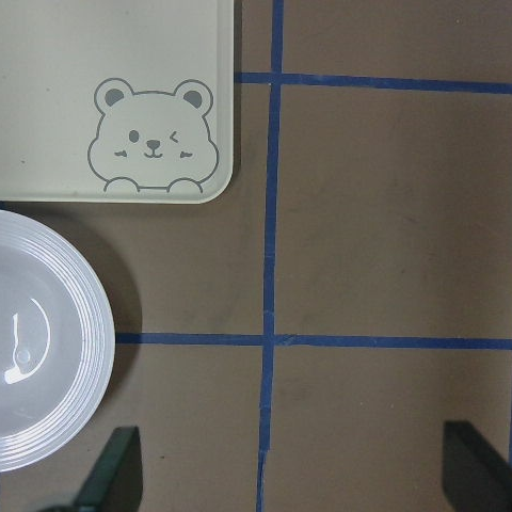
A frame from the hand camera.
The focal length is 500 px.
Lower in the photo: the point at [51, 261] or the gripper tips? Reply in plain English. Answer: The gripper tips are lower in the photo.
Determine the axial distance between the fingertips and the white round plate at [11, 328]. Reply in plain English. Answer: The gripper's remaining advance to be level with the white round plate at [11, 328] is 27.9 cm.
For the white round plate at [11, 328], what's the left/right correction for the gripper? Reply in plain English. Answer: To line the gripper up with the white round plate at [11, 328], it needs to move 22.7 cm to the left.
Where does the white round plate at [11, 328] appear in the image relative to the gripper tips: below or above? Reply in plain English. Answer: In the image, the white round plate at [11, 328] is above the gripper tips.
